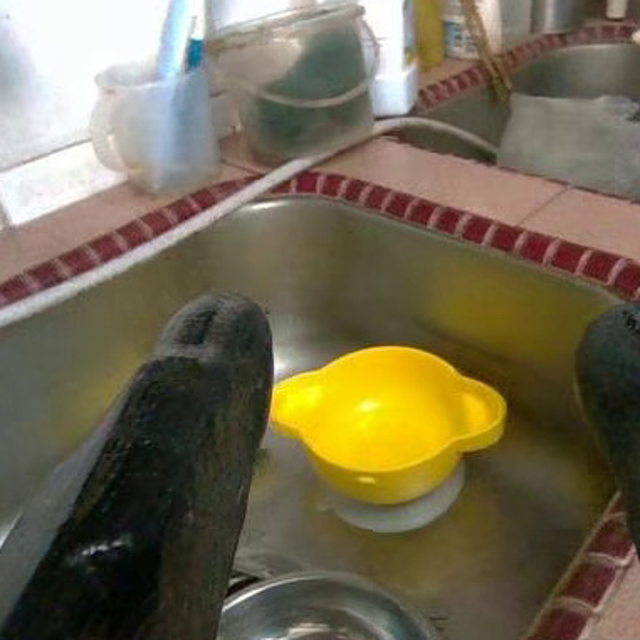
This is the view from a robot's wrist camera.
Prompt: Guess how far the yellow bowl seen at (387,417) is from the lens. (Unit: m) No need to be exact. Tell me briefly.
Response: The estimated depth of the yellow bowl seen at (387,417) from the camera is 0.42 m.

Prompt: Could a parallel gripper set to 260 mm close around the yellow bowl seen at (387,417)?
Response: yep

